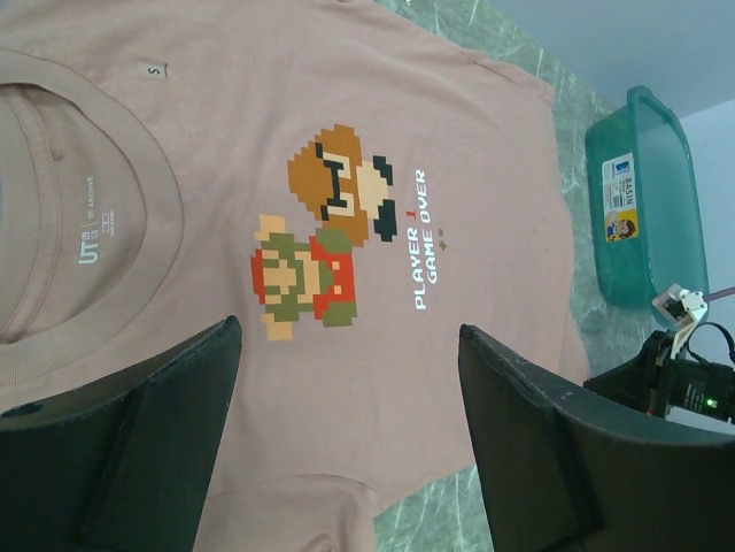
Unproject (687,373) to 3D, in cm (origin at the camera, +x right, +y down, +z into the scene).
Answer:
(35.6, 10.4, 49.2)

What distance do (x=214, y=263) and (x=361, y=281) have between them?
0.130 m

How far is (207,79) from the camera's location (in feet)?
1.077

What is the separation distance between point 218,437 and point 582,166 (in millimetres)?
725

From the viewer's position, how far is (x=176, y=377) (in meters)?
0.101

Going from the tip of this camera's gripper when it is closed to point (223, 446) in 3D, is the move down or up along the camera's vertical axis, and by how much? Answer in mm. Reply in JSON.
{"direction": "down", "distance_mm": 94}

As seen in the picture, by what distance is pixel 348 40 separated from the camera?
16.67 inches

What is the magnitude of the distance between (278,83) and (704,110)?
0.824m

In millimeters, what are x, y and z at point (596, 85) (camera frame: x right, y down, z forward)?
(393, -329, 758)

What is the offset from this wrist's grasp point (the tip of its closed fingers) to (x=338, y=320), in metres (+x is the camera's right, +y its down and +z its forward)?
(-0.017, 0.016, 0.222)

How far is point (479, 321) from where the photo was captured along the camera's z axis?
48.6 cm

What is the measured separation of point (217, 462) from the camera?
0.963 feet

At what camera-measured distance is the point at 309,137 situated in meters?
0.379

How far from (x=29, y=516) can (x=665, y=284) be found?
2.444 ft

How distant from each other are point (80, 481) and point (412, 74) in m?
0.486

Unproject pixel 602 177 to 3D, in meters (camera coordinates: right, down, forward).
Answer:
(0.361, -0.154, 0.680)

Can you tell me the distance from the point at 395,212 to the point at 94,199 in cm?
25.1

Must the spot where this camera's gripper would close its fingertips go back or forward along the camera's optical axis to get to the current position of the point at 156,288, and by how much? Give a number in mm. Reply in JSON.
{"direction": "forward", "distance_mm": 134}

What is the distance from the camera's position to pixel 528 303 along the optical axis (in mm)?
550

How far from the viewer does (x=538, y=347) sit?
0.549 meters

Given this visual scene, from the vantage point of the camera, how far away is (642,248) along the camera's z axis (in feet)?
2.029

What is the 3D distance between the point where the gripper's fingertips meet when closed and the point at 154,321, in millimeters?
183

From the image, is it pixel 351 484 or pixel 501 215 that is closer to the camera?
pixel 351 484

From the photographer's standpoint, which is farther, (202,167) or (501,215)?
(501,215)

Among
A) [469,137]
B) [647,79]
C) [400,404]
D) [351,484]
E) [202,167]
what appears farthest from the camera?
[647,79]

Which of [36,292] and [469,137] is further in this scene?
[469,137]

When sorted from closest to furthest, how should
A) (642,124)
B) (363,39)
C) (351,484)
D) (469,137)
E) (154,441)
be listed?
(154,441) < (351,484) < (363,39) < (469,137) < (642,124)
